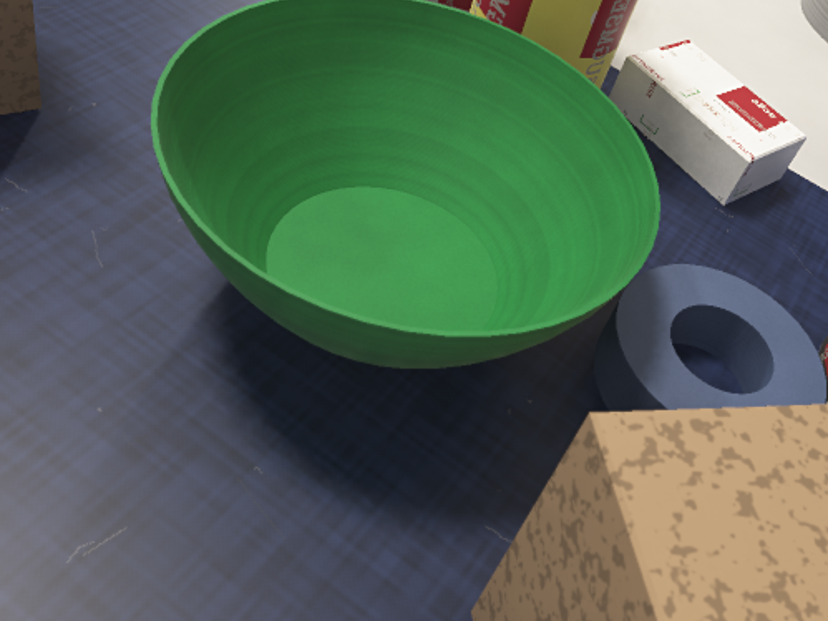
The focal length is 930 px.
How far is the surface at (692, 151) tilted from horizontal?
90 deg
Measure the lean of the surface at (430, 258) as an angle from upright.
90 deg
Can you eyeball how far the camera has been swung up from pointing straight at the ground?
42 deg
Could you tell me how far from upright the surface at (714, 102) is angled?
90 deg
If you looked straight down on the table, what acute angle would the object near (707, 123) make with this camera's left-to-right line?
54 deg
